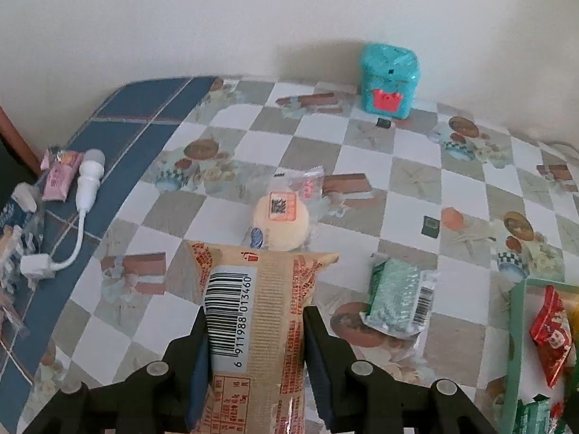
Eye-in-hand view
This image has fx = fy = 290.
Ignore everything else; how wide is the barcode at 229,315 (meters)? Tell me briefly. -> Somewhere near 0.016 meters.
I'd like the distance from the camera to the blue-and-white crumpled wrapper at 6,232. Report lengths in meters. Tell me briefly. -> It's about 0.347 meters away.
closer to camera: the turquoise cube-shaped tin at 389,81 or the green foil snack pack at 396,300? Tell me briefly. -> The green foil snack pack, by the look of it.
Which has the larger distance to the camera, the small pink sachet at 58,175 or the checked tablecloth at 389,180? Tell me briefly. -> Probably the small pink sachet.
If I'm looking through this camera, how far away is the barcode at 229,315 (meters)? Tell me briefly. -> It's 0.101 meters away.
